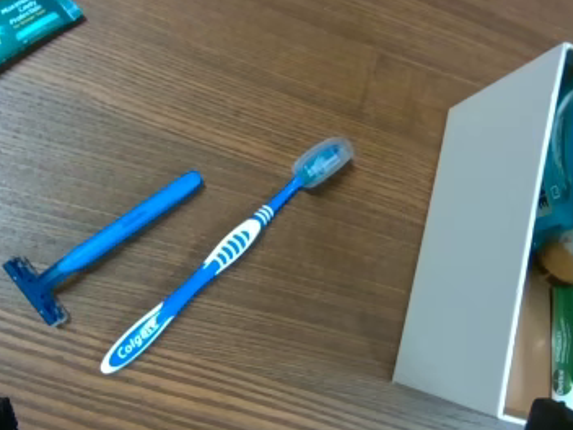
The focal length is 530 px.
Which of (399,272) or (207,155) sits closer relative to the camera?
(207,155)

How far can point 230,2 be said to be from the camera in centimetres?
33.1

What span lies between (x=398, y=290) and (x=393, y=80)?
5.42 inches

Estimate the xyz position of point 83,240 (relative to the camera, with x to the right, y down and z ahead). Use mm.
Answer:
(-111, 14, 286)

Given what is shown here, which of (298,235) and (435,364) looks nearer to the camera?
(435,364)

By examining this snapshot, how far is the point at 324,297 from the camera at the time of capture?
0.319 m

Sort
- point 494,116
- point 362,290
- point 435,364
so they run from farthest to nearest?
point 362,290
point 494,116
point 435,364

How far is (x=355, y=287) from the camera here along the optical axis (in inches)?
12.80

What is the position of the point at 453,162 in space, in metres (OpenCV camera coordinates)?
(0.104, -0.033, 0.336)

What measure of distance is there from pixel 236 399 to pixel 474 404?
0.128 meters

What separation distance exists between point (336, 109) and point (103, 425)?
0.230 m

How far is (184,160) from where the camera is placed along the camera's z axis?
30.8cm

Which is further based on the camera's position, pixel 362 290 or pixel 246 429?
pixel 362 290

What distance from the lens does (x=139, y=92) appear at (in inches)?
12.07

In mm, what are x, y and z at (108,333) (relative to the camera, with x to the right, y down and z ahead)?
(-97, 64, 282)

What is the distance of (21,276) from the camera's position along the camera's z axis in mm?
265

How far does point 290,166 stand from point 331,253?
0.191 feet

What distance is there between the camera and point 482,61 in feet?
1.234

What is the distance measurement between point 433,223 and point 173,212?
6.31 inches

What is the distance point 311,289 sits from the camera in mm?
317

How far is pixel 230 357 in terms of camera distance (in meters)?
0.298

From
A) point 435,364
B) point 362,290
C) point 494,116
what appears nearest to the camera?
point 435,364

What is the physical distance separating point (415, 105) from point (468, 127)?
0.134 ft
